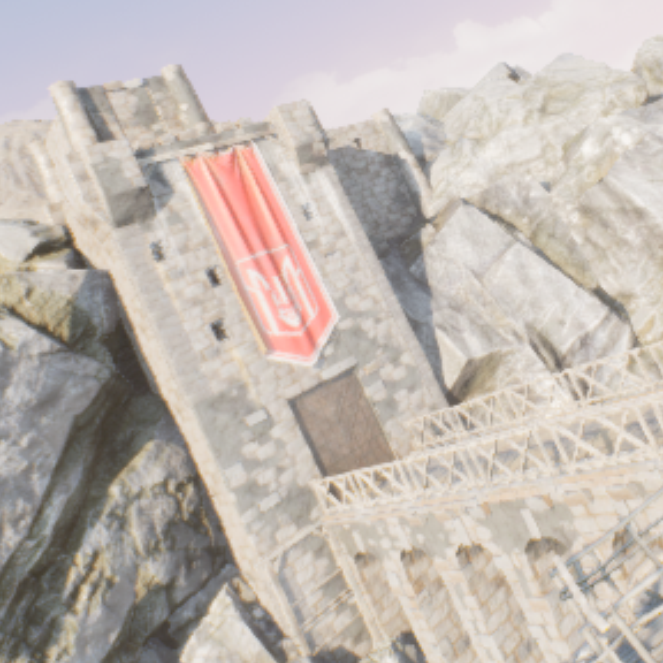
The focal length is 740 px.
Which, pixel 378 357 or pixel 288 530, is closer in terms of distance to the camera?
pixel 288 530

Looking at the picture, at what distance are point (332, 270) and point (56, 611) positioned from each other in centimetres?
1348

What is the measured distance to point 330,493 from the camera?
86.1ft

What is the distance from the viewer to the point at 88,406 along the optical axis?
86.3ft

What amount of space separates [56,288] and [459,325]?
15414 mm

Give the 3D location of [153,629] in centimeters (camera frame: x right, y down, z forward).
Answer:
(-490, 841, 2575)

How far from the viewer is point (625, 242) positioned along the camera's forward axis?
31433 millimetres

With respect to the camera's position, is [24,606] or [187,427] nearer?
[24,606]

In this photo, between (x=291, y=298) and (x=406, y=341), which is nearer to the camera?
(x=291, y=298)

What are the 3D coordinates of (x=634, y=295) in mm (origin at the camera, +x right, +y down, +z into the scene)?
(13350, -1525, 31140)

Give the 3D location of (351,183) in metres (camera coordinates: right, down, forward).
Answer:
(0.96, -7.16, 34.85)

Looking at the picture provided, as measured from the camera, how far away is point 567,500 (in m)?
16.7

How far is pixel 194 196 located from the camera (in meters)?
27.9

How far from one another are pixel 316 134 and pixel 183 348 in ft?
33.3

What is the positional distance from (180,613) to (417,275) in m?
15.6

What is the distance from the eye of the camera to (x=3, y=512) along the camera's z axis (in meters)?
23.4

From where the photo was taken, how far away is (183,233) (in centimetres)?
2761

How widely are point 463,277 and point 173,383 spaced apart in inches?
523

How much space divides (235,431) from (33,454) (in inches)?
229

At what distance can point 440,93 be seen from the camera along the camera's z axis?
45.0 m

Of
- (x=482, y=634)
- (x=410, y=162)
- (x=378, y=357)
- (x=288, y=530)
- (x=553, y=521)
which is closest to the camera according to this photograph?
(x=553, y=521)

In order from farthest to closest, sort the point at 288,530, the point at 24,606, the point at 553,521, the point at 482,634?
the point at 288,530 → the point at 24,606 → the point at 482,634 → the point at 553,521

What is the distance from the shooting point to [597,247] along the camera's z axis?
1278 inches
